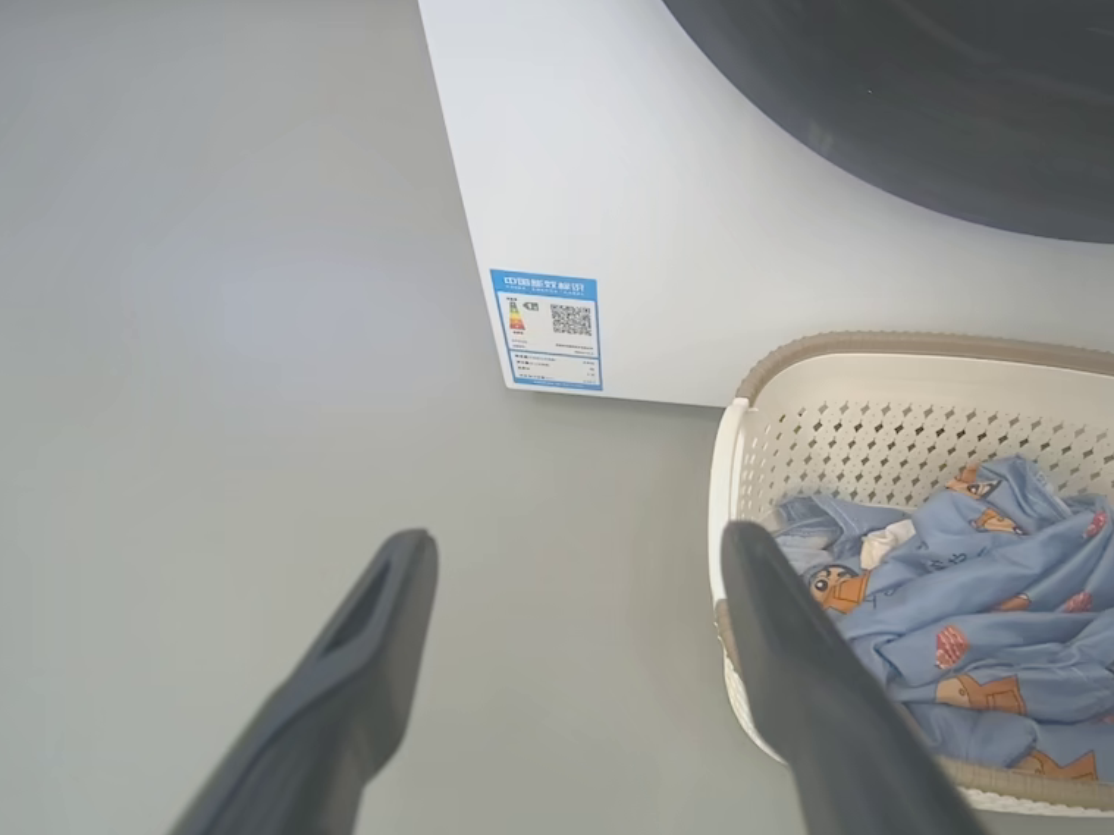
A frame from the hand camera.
Prompt: To set a cup down right next to the basket @ <865, 414>, which side of the image should it go on, right or left?
Response: right

Prompt: Should the operator aim the camera further left or right to frame the basket @ <865, 414> in the middle?
Response: right

